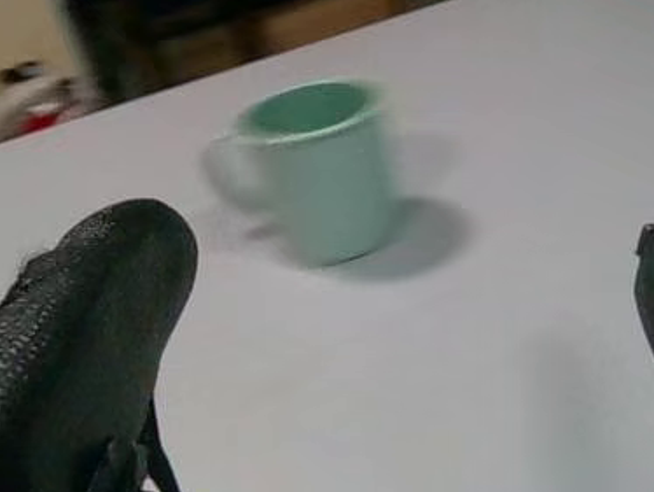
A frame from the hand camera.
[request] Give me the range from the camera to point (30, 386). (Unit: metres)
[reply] 0.064 m
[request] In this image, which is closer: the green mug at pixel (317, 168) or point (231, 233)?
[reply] The green mug at pixel (317, 168)
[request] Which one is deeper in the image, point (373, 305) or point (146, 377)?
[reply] Point (373, 305)
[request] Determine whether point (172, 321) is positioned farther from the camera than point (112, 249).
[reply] Yes
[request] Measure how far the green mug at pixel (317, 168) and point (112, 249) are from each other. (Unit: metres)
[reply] 0.277 m
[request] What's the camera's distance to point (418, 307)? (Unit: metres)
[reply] 0.332 m
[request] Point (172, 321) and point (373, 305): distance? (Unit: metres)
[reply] 0.247 m
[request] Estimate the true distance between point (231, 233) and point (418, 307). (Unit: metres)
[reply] 0.141 m
